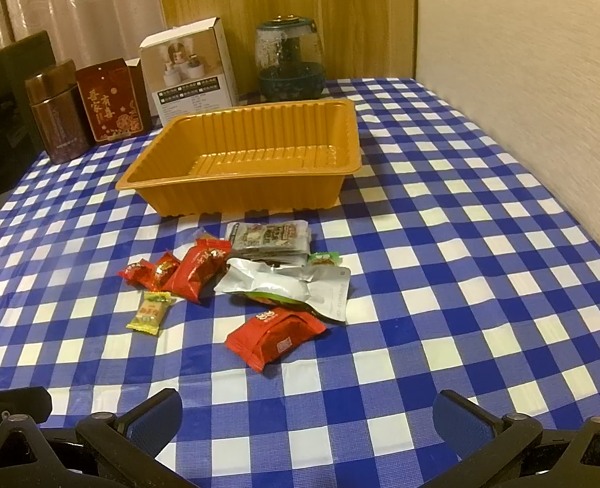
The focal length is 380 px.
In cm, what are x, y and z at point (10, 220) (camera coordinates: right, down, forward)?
(-49.5, -6.2, 52.3)

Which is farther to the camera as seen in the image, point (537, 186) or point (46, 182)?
point (46, 182)

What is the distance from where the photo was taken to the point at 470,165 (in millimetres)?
489

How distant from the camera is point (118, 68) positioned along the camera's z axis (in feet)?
1.938

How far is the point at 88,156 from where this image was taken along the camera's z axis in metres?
0.655

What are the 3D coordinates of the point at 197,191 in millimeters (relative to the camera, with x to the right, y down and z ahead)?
(-113, -60, 415)

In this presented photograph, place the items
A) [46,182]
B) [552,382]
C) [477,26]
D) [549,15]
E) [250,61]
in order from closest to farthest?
1. [552,382]
2. [549,15]
3. [477,26]
4. [46,182]
5. [250,61]

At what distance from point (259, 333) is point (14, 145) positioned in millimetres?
983

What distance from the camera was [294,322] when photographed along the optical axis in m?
0.287

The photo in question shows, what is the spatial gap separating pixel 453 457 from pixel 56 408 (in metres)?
0.324

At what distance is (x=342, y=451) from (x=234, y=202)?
0.963ft

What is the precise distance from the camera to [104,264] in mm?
406

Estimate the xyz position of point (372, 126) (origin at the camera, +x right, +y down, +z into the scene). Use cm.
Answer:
(11.5, -19.2, 59.6)

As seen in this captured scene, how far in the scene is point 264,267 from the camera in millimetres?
330

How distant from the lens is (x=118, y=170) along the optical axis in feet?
1.934

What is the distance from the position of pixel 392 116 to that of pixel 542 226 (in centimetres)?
33.6

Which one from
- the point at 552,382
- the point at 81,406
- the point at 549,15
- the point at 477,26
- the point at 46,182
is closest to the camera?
the point at 552,382

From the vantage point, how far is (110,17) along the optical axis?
126.7 cm

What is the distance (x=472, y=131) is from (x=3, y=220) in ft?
2.648

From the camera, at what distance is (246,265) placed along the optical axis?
0.333 metres

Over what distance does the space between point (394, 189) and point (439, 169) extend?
0.086 m

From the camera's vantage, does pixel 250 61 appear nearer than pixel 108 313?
No

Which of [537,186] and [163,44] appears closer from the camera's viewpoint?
[537,186]
